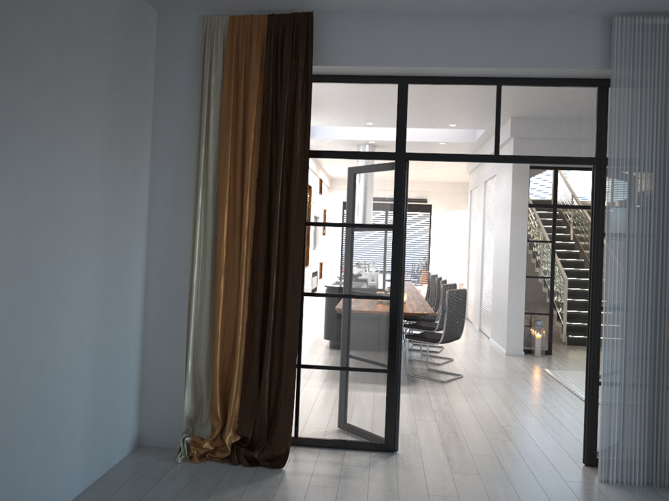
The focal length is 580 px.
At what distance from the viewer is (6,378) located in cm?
260

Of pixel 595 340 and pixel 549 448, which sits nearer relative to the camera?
pixel 595 340

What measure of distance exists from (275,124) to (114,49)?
43.2 inches

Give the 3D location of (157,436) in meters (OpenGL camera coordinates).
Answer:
(-1.24, -1.41, -4.06)

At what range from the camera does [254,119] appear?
3.95m

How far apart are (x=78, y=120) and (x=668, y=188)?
11.9 feet

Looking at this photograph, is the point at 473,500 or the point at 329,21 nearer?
the point at 473,500

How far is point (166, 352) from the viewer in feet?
13.3

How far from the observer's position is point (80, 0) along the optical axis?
3.10m

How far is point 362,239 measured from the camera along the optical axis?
13.7ft

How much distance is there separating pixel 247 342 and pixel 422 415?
1.97m

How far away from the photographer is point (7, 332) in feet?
8.53

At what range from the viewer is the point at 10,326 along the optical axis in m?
2.62

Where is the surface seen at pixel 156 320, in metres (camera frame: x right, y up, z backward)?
(-1.25, -0.60, -4.08)

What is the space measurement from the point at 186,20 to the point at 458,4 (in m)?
1.89

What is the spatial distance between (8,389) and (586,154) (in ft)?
12.3

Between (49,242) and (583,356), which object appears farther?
(583,356)

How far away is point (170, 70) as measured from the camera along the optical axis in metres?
4.10

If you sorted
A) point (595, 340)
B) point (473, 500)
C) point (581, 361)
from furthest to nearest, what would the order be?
point (581, 361) → point (595, 340) → point (473, 500)

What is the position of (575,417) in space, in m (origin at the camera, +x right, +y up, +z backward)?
(2.17, -1.64, -5.20)

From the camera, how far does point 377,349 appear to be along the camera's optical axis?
4158 millimetres

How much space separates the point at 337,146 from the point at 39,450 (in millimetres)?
2633

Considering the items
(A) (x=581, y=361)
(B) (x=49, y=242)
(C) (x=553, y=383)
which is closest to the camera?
(B) (x=49, y=242)
